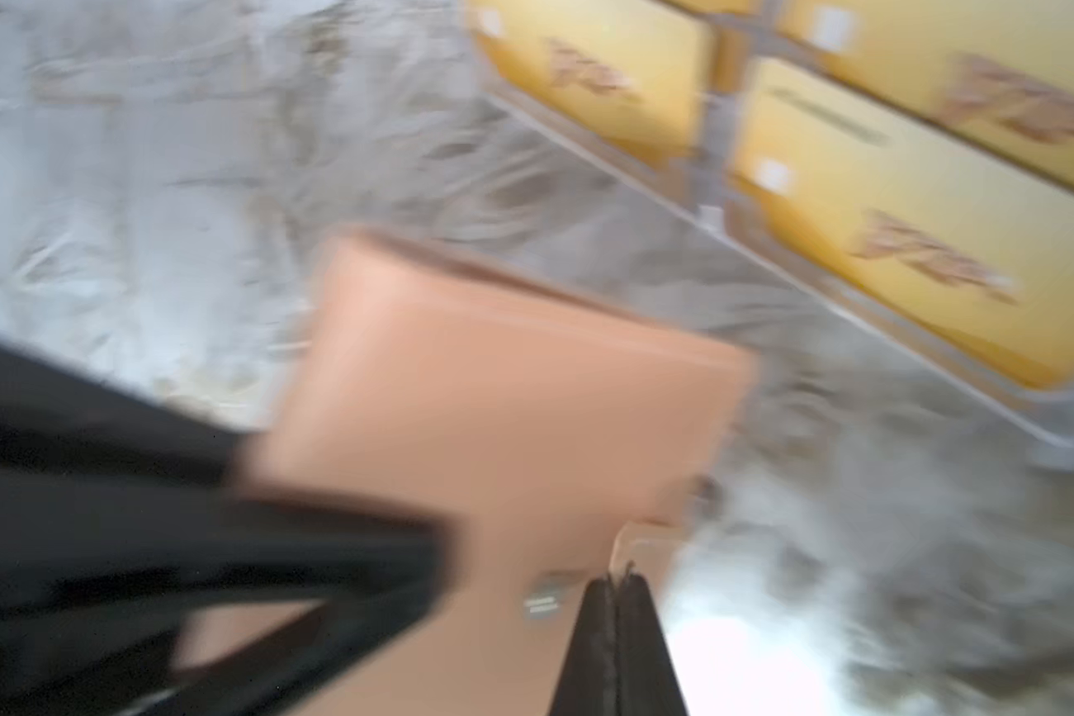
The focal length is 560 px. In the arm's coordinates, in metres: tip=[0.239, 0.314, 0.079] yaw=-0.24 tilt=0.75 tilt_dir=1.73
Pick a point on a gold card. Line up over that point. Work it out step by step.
Gold card: pixel (1000, 259)
Where the gripper would land: (691, 534)
Error right in the picture ≈ 0.072 m
Error up in the picture ≈ 0.059 m
Picture right, in the arm's axes = (cos(yaw), sin(yaw)) = (cos(-0.24), sin(-0.24)) = (0.971, -0.238)
Picture up, in the arm's axes = (-sin(yaw), cos(yaw)) = (0.238, 0.971)
Move = error right · picture right + error up · picture up = 0.072 · (0.971, -0.238) + 0.059 · (0.238, 0.971) = (0.084, 0.040) m
New position = tip + move = (0.239, 0.314) + (0.084, 0.040) = (0.323, 0.354) m
Distance to move = √(0.084² + 0.040²) = 0.093 m
Lined up already (within 0.02 m)? 0.093 ≥ 0.02, so no
